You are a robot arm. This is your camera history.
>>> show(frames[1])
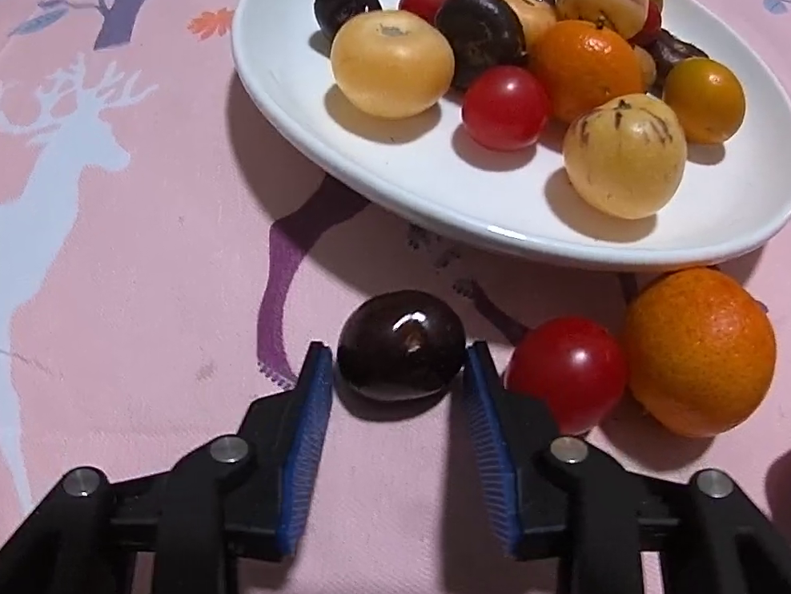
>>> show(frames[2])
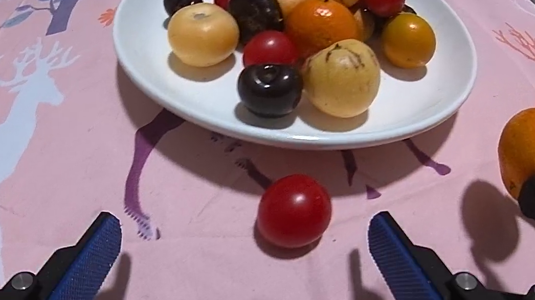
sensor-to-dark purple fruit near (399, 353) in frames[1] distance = 11.3 centimeters
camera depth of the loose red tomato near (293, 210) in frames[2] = 11.7 centimeters
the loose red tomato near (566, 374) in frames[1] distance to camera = 10.5 centimeters
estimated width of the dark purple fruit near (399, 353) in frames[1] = 3.1 centimeters
